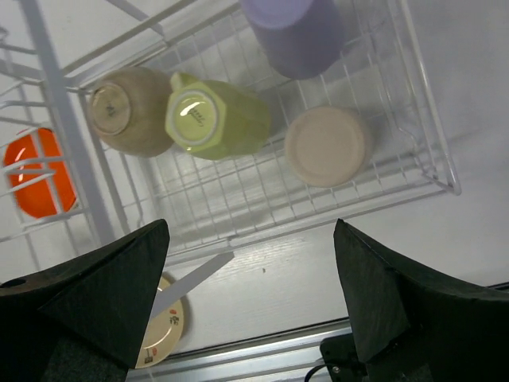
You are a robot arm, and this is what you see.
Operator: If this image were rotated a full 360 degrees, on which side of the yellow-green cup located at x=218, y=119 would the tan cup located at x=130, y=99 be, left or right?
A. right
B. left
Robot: B.
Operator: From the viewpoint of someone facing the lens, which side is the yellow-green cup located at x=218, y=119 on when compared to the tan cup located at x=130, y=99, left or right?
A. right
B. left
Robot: B.
